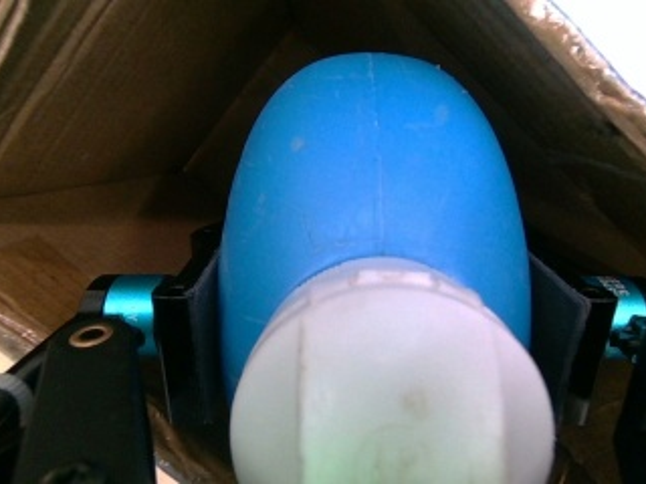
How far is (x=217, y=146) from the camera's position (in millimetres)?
228

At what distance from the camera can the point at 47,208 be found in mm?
110

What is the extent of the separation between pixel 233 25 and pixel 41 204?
0.280 feet

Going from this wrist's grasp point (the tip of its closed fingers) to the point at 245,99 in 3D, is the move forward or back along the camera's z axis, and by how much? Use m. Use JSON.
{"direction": "forward", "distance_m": 0.109}

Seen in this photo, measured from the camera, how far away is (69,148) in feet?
0.361

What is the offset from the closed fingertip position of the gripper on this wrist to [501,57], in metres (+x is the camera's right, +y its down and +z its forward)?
(0.022, -0.041, -0.034)

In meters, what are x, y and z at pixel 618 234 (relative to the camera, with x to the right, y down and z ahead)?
(0.066, -0.002, 0.097)

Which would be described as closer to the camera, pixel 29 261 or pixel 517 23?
pixel 517 23

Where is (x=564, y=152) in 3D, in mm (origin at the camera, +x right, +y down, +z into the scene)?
(51, -19, 91)

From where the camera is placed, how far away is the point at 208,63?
0.154m

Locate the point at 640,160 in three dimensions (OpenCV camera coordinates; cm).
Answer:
(4.9, -1.3, 6.7)

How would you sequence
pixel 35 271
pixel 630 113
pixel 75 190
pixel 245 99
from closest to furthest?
pixel 630 113
pixel 35 271
pixel 75 190
pixel 245 99

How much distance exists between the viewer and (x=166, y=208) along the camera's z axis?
0.170 meters

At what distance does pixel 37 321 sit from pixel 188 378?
27mm

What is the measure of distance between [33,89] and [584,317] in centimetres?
10.7

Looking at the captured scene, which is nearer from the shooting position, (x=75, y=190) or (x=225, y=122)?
(x=75, y=190)

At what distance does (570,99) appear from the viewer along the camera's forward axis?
0.231 ft

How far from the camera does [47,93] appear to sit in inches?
3.42

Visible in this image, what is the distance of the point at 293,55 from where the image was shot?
216mm

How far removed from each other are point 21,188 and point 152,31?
4.9cm

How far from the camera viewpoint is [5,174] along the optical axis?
0.307 ft

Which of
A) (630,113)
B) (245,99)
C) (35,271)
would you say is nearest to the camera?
(630,113)

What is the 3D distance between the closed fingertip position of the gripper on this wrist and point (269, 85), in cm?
14.3

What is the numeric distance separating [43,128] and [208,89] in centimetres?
9.0

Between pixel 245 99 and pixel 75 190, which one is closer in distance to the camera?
pixel 75 190

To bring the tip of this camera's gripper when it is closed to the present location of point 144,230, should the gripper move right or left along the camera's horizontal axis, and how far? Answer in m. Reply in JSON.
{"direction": "left", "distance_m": 0.066}

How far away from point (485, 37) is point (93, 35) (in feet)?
0.248
